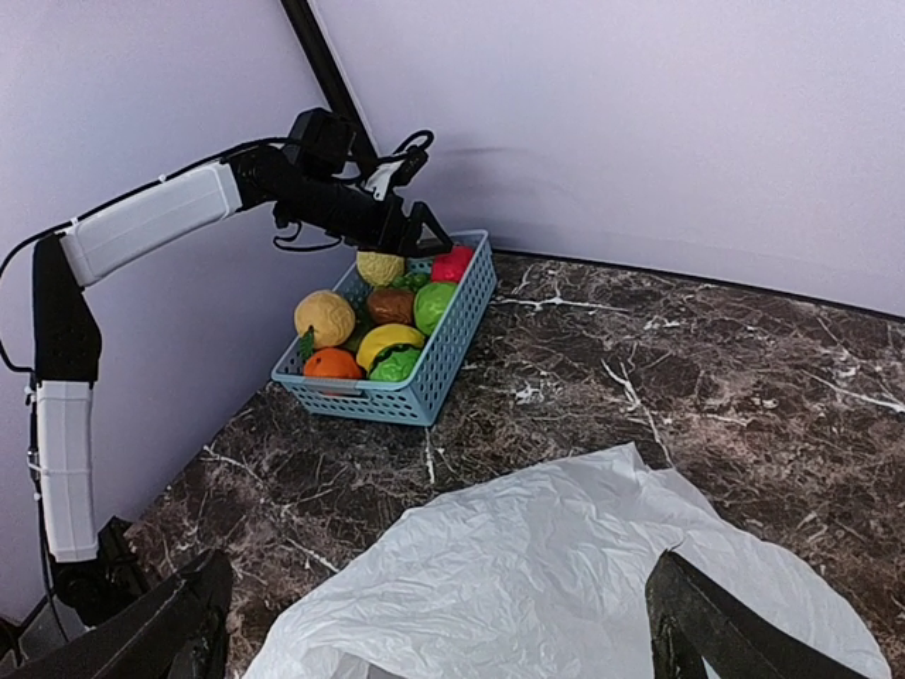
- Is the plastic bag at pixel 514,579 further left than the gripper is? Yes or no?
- no
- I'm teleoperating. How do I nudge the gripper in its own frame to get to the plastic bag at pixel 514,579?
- right by 2.8 cm, down by 6.6 cm, forward by 5.0 cm
